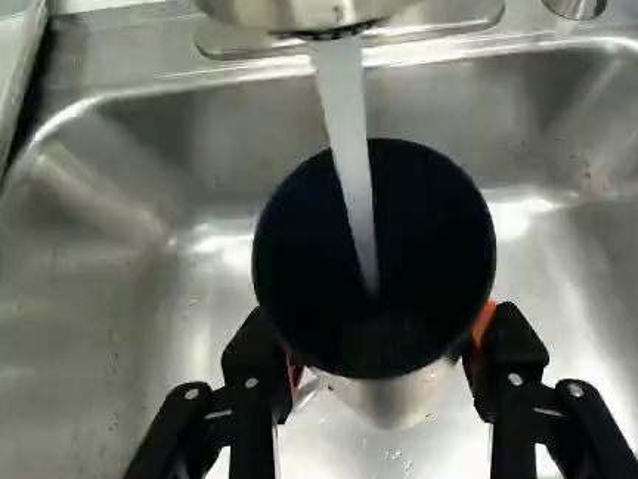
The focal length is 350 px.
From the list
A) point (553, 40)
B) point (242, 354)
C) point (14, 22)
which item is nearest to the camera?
point (242, 354)

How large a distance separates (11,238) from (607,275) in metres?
0.53

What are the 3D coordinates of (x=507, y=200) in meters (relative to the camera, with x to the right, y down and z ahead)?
(0.232, -0.048, 0.400)

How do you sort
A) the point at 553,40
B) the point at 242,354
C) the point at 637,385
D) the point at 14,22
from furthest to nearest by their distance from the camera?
the point at 14,22
the point at 637,385
the point at 553,40
the point at 242,354

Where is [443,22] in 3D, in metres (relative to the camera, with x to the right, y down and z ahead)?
(0.103, -0.180, 0.270)

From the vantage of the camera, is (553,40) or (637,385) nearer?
(553,40)

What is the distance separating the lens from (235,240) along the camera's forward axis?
1.492ft

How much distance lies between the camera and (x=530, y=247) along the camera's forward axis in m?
0.39

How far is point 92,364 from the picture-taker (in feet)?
1.09

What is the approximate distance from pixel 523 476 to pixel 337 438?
1.078ft

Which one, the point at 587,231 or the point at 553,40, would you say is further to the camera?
the point at 587,231

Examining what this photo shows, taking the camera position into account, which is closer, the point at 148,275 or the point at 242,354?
the point at 242,354

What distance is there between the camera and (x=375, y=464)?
36.2 cm

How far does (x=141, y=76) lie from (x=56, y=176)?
10.4cm

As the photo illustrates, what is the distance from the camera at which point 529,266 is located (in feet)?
1.26

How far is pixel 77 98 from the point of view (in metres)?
0.31

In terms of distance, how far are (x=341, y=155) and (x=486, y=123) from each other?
0.28 m

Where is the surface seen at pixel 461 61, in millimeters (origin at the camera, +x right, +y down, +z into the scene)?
(118, -148, 271)

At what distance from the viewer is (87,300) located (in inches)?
13.21

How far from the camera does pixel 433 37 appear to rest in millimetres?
270

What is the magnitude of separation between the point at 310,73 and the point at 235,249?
0.795 ft

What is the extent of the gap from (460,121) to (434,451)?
1.100 feet

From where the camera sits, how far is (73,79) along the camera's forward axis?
32.1cm
